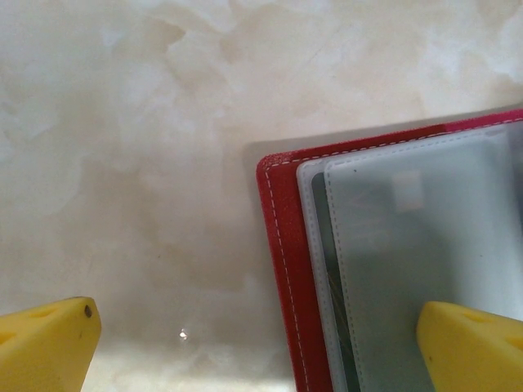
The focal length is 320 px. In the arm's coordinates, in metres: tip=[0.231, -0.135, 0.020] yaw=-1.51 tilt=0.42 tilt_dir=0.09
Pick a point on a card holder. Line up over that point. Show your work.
Card holder: at (282, 270)
Where the gripper would land: (259, 302)
Gap right in the picture ≈ 0.007 m
Gap up in the picture ≈ 0.012 m
Picture right, in the arm's axes = (cos(yaw), sin(yaw)) = (cos(-1.51), sin(-1.51)) = (0.061, -0.998)
Picture up, in the arm's axes = (-sin(yaw), cos(yaw)) = (0.998, 0.061)
Move = gap right · picture right + gap up · picture up = 0.007 · (0.061, -0.998) + 0.012 · (0.998, 0.061) = (0.012, -0.006) m
Goal = tip + move = (0.231, -0.135) + (0.012, -0.006) = (0.243, -0.141) m
Distance to move = √(0.012² + (-0.006)²) = 0.013 m
Lined up before the move (within 0.02 m)? 0.013 < 0.02, so yes
